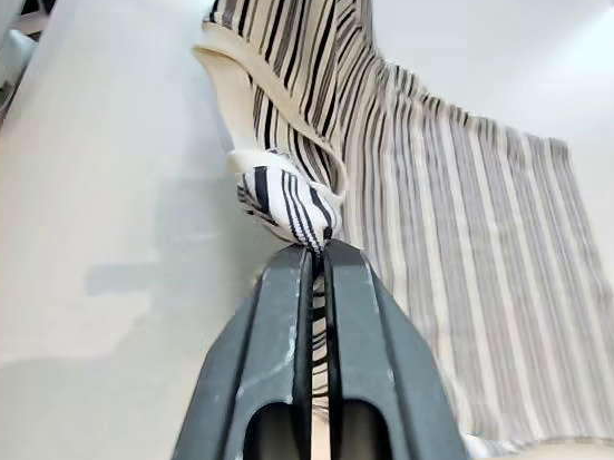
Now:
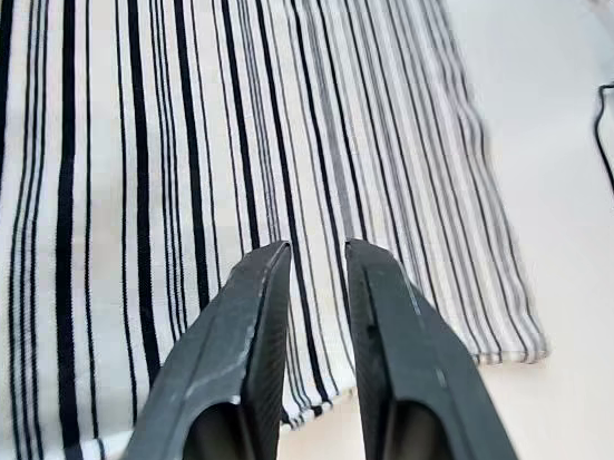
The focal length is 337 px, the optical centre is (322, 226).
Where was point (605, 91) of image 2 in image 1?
out of view
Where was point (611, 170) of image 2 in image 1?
out of view
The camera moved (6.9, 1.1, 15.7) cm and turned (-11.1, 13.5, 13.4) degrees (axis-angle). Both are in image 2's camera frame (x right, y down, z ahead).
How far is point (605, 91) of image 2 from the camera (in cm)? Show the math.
Same point in image 1: out of view, so can't triangulate
Depth by eye ≈ 44.5 cm
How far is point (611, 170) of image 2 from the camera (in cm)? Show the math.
Same point in image 1: out of view, so can't triangulate
Depth by eye ≈ 38.2 cm
